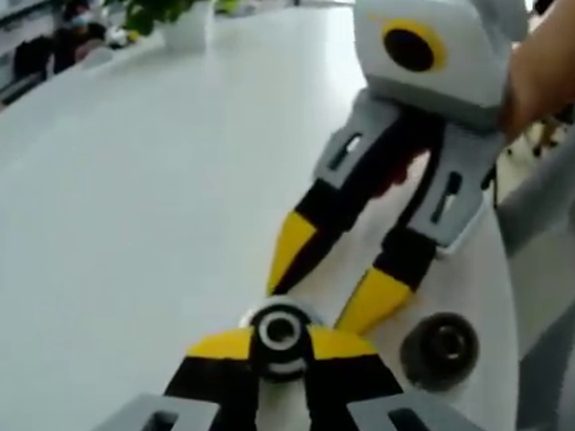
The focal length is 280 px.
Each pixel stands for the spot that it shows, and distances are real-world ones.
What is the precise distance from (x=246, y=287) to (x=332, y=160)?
8.8 centimetres

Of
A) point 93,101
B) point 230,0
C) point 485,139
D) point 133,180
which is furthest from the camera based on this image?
point 230,0

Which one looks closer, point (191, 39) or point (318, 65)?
point (318, 65)

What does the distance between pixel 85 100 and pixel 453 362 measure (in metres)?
0.632

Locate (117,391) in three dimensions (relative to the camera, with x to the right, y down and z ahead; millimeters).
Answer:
(-90, 99, 112)

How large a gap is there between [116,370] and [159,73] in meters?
0.530

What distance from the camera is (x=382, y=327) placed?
0.473ft

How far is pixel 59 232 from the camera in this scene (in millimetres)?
188

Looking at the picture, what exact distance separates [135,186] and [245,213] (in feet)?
0.364

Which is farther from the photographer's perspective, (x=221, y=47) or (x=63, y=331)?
(x=221, y=47)

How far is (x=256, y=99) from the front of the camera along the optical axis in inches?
13.69

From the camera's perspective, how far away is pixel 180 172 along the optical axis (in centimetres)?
24.0

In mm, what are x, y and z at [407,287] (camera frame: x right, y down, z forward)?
(53, 33, 115)

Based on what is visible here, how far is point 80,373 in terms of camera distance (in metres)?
0.114

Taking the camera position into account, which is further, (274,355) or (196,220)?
(196,220)

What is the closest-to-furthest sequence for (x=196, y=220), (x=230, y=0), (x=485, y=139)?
(x=485, y=139)
(x=196, y=220)
(x=230, y=0)

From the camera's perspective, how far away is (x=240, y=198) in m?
0.215

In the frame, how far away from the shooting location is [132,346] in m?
0.132

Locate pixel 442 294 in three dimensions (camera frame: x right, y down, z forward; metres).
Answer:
(0.098, 0.051, 0.155)

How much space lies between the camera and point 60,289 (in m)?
0.151

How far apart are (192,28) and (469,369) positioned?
78.6 cm

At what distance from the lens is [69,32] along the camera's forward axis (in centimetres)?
122.2

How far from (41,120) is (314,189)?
57.2 centimetres
